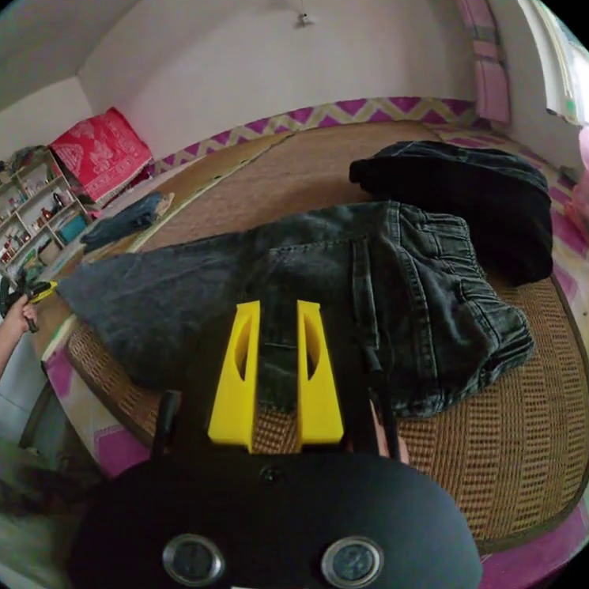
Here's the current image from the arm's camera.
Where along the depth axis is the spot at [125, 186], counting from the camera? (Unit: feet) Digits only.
6.9
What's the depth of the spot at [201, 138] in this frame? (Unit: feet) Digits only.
6.3
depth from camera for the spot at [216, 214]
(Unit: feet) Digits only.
2.2
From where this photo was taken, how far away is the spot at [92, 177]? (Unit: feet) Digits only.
5.6
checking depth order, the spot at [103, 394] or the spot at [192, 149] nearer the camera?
spot at [103, 394]
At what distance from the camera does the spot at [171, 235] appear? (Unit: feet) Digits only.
2.1
